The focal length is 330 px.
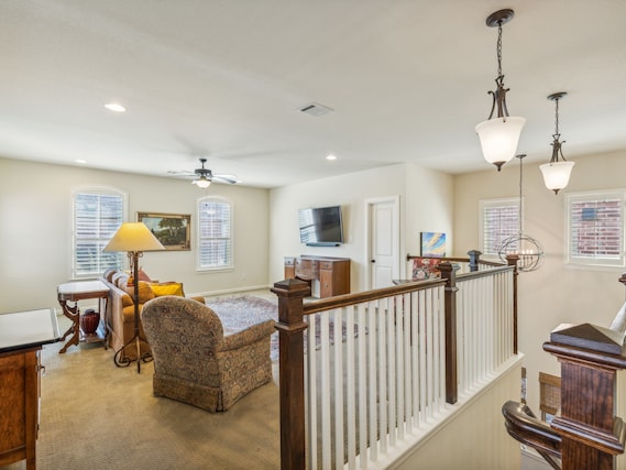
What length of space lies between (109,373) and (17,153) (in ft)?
13.1

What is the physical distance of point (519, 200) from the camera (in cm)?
575

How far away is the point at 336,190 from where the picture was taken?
6932mm

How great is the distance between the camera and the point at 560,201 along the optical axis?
5.29 metres

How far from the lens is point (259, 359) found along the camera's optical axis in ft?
9.67

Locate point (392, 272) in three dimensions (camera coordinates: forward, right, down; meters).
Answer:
(5.94, 1.45, 0.68)

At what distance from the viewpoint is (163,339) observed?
106 inches

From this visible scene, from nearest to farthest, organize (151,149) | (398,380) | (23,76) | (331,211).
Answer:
(398,380) < (23,76) < (151,149) < (331,211)

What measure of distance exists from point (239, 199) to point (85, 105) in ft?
16.5

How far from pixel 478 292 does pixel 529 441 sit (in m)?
2.19

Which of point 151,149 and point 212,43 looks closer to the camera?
point 212,43

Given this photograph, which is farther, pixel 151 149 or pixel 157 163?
pixel 157 163

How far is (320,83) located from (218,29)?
0.95m

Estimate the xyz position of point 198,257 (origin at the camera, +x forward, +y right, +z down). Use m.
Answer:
(7.40, -2.58, 0.50)

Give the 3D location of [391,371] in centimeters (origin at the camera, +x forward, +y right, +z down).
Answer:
(204, 49, 85)

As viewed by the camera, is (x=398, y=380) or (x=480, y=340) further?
(x=480, y=340)

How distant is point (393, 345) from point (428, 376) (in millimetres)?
556

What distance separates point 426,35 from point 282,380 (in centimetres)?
218

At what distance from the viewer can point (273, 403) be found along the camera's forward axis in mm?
2707

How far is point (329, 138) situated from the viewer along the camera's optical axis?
4.23 m

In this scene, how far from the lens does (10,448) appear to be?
5.75 feet

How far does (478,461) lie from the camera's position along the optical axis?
8.92 feet

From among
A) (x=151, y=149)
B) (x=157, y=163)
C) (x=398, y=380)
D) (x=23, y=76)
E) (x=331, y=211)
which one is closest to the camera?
(x=398, y=380)
